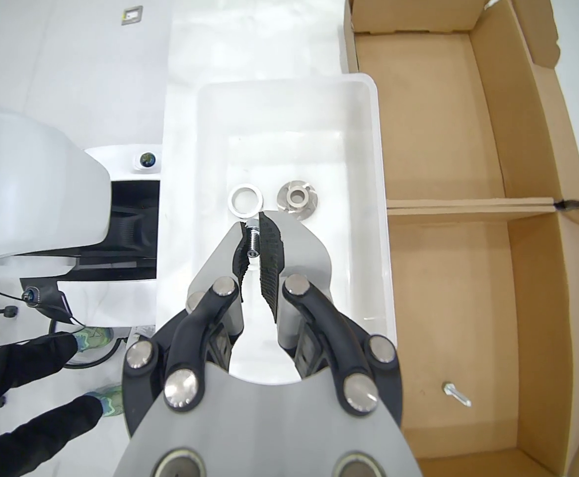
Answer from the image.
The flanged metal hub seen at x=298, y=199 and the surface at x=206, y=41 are 31.7 centimetres apart.
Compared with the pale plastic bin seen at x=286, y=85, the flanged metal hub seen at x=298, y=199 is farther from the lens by 6.1 centimetres.
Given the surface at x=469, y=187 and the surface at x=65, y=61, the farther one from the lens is the surface at x=65, y=61.
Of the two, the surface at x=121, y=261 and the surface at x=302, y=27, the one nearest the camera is the surface at x=302, y=27.
